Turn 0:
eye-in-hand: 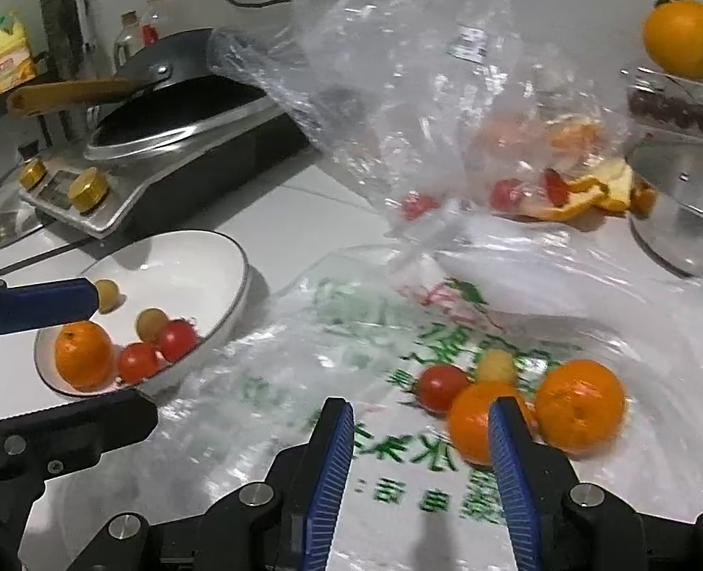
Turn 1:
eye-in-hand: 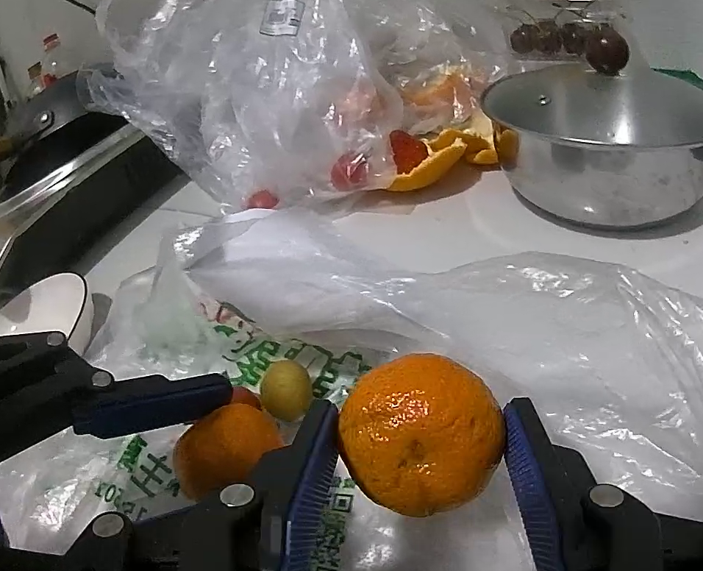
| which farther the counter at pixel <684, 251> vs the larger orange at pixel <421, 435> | counter |
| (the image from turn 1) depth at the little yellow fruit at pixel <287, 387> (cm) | 18.6 |
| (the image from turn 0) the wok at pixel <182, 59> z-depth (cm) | 50.0 |
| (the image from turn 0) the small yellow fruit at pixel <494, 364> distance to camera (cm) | 21.9 |
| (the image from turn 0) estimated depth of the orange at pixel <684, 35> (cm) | 30.2 |
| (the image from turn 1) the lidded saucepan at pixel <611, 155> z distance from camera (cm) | 19.7 |
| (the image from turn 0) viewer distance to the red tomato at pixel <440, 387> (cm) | 21.3 |
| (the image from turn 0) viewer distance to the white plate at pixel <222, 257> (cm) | 33.4 |
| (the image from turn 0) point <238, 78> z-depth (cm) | 47.6 |
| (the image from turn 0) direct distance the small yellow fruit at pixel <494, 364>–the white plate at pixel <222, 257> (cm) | 21.5 |
